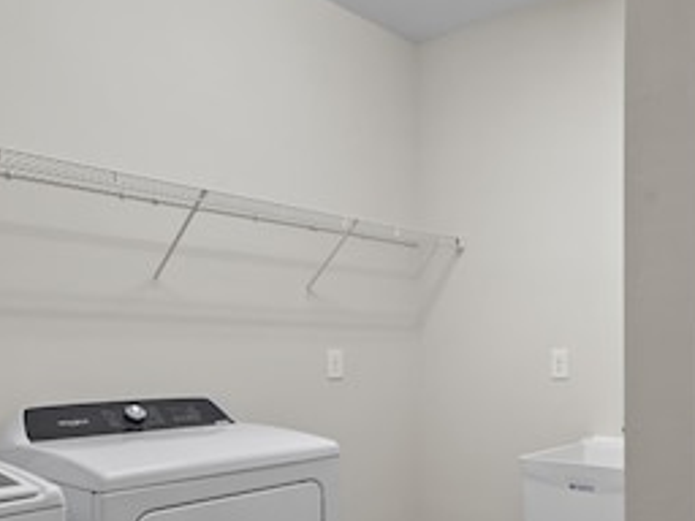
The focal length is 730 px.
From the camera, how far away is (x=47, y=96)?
2.40 metres

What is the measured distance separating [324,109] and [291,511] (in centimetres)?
175

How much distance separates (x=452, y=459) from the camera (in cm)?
318

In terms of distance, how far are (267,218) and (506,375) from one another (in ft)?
3.84

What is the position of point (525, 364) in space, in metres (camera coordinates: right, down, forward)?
(0.76, 0.44, 2.95)

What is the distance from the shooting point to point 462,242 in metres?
3.26

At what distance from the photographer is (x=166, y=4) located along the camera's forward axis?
8.92 ft

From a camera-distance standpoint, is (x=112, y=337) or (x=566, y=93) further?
(x=566, y=93)

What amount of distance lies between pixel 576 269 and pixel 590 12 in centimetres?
101

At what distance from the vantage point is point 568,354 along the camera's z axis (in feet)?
9.22

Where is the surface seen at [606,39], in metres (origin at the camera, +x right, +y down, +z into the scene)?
(1.03, -0.85, 2.85)

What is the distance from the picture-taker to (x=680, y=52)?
130 centimetres

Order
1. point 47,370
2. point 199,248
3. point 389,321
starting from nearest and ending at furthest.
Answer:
1. point 47,370
2. point 199,248
3. point 389,321

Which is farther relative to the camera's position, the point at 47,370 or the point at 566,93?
the point at 566,93

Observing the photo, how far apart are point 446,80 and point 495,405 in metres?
1.49

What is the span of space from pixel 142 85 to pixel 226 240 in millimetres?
562

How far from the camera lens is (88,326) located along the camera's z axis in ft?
7.90

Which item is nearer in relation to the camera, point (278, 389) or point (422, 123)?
point (278, 389)

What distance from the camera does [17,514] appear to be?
149 cm

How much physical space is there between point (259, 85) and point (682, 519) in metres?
2.25

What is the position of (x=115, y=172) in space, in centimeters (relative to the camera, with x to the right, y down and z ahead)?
(-65, -24, 233)

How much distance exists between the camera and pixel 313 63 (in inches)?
123

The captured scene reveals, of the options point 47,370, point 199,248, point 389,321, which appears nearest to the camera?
point 47,370
